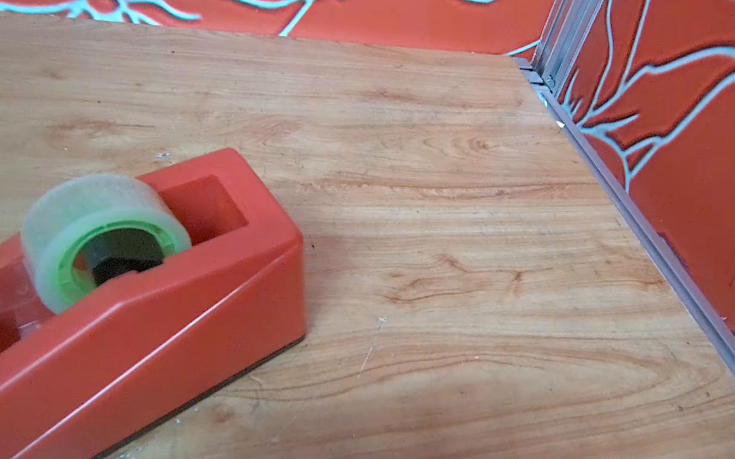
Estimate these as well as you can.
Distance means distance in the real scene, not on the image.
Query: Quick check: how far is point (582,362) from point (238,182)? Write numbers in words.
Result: Eighteen centimetres
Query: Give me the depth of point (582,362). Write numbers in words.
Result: Twenty centimetres
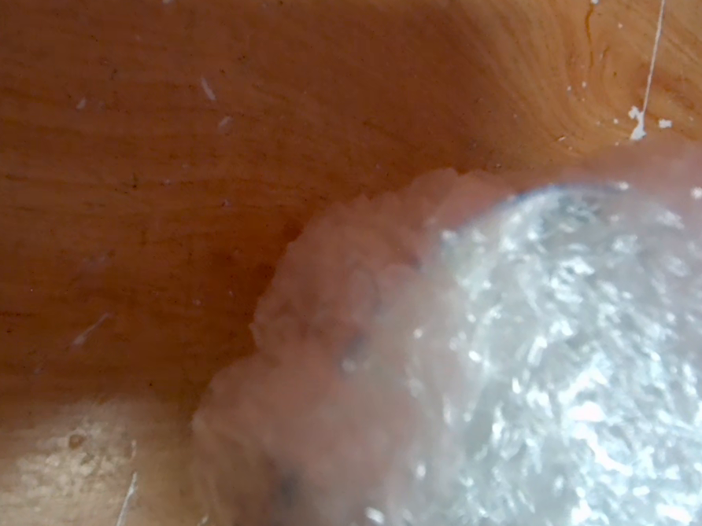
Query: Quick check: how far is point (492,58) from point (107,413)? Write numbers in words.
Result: Fourteen centimetres
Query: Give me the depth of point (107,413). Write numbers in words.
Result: Eleven centimetres
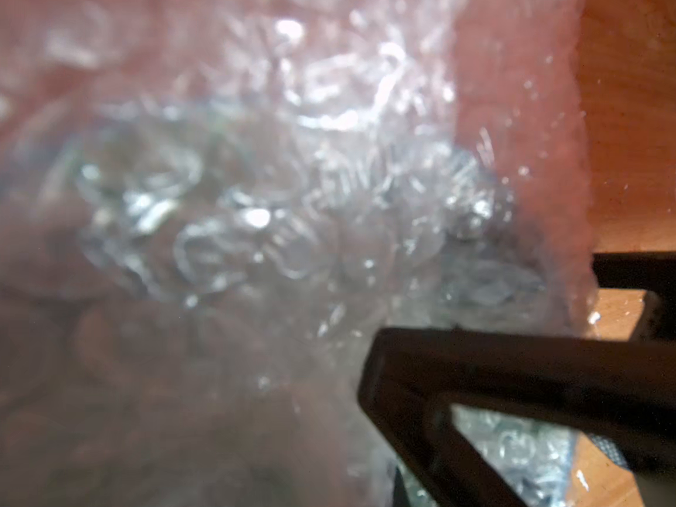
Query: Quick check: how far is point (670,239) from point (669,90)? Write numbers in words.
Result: Seven centimetres
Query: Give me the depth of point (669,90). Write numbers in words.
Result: Eighteen centimetres
